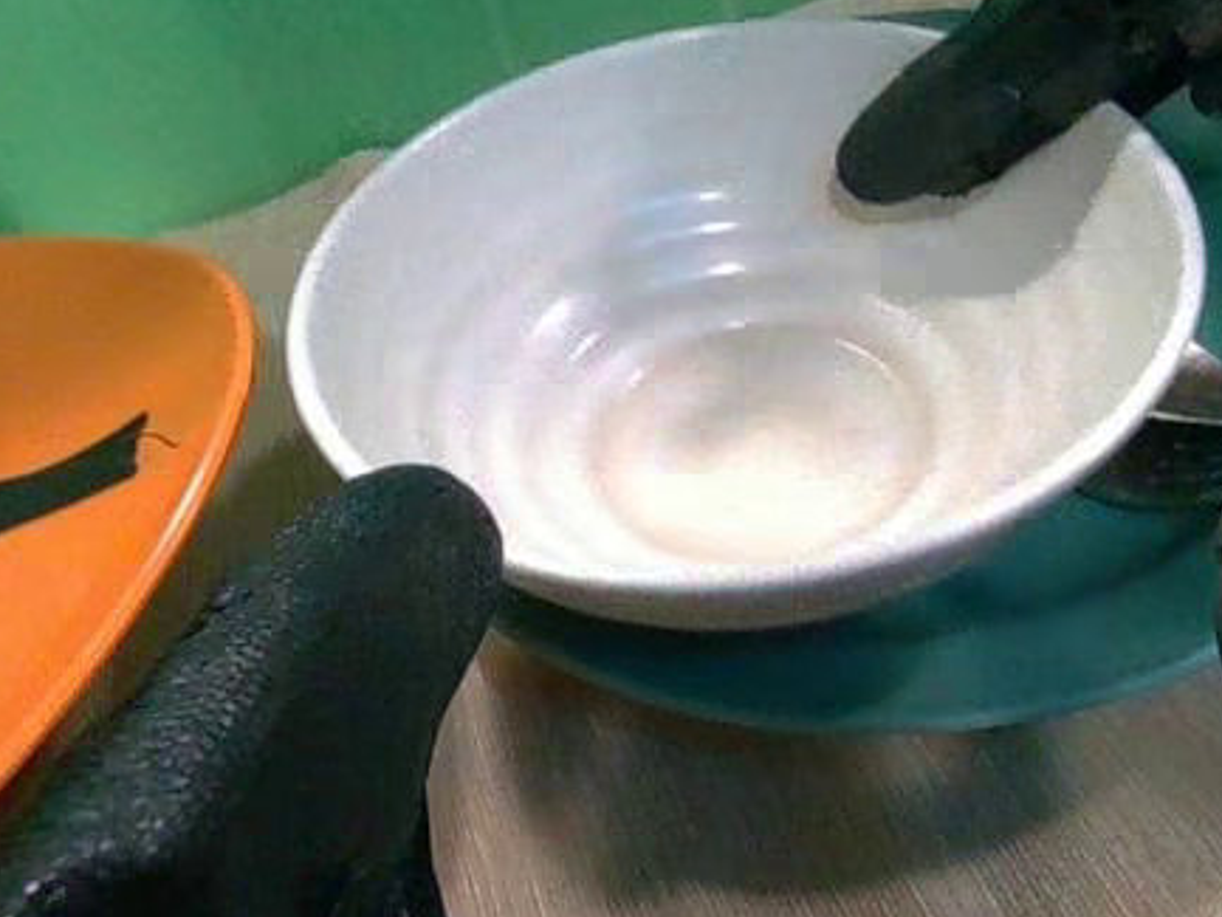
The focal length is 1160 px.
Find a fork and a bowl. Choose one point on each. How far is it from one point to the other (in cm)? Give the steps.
Fork: pixel (1175, 464), depth ≈ 22.1 cm
Bowl: pixel (735, 399), depth ≈ 24.6 cm
Difference across the image ≈ 8.6 cm
Depth difference = 24.6 − 22.1 = 2.5 cm
Straight-line distance = √(difference across the image² + depth difference²) = √(8.6² + 2.5²) = 9.0 cm
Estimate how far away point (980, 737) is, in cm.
19.8
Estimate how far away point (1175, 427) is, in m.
0.22
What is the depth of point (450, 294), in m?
0.23
